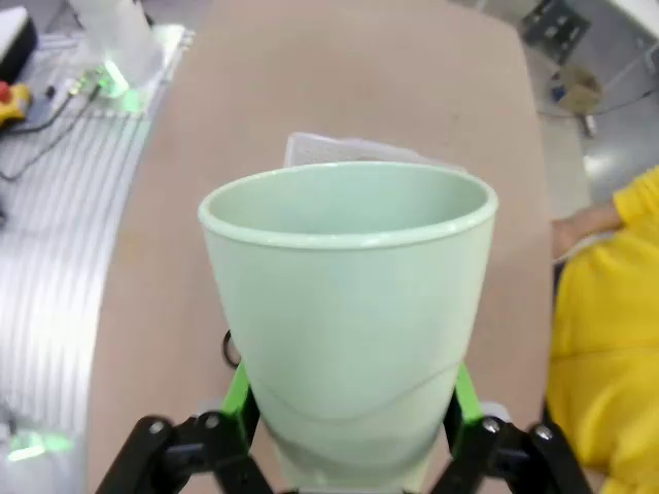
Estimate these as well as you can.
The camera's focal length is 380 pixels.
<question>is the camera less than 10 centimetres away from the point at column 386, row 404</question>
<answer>Yes</answer>
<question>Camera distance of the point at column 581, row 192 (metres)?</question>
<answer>The camera is 1.37 metres from the point at column 581, row 192.</answer>
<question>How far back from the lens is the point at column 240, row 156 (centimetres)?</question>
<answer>About 48 centimetres from the camera.</answer>
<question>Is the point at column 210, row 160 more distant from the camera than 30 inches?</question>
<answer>No</answer>
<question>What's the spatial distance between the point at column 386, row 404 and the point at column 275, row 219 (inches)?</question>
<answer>Straight line: 3 inches.</answer>
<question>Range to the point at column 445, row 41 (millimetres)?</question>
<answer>I'd estimate 528 millimetres.</answer>
